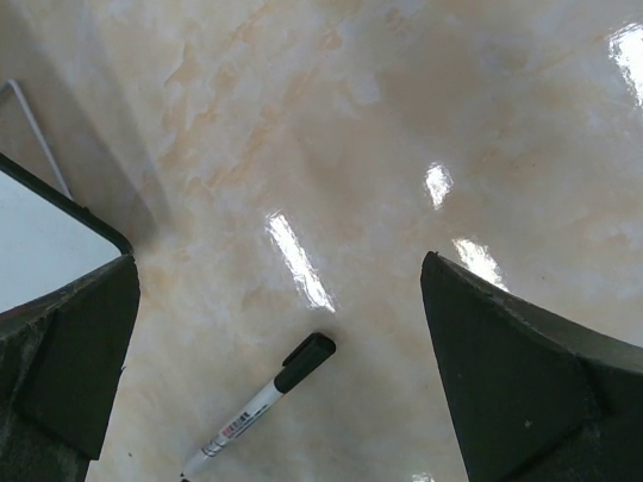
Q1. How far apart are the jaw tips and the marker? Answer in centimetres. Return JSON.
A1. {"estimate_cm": 10.5}

